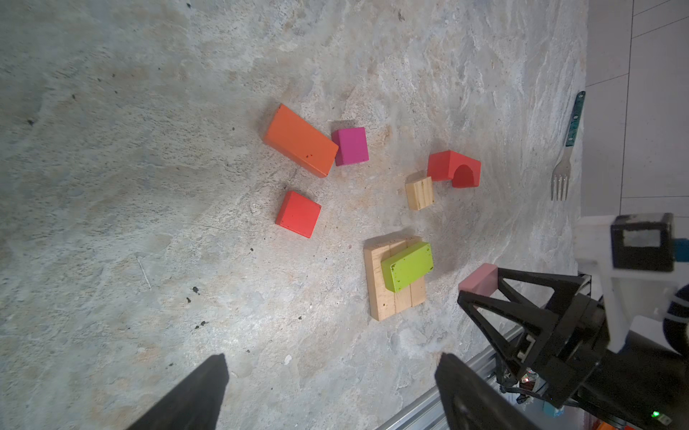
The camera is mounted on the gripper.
### If the photo is rotated 180 degrees, on which side of the pink brick at (479, 282) does the magenta cube at (350, 138) appear, right or left?
right

### Does a rightward nudge carry the pink brick at (479, 282) toward the centre or away from the centre of the image?
away from the centre

### Using column numbers that increase to the right, is the column of the small tan block at (420, 189) the smaller number compared with the orange brick at (300, 142)?
no

